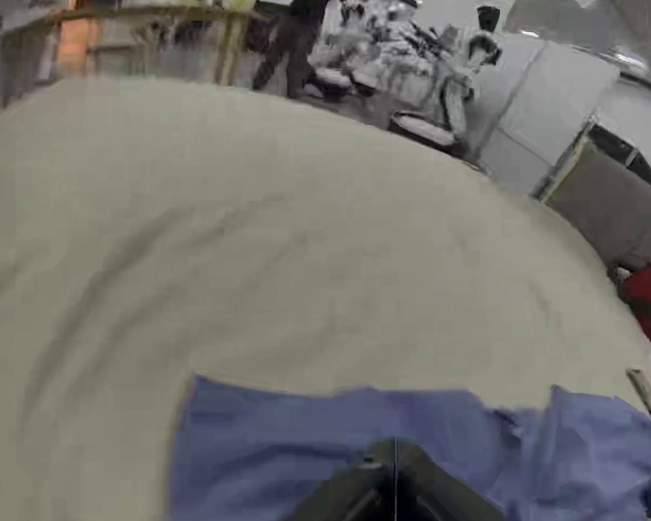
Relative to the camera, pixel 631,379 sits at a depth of 12.2in.
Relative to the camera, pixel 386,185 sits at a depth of 20.5in.
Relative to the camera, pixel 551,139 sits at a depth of 85.6in.
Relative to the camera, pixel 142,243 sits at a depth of 9.3in.
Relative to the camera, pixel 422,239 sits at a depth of 16.2in.
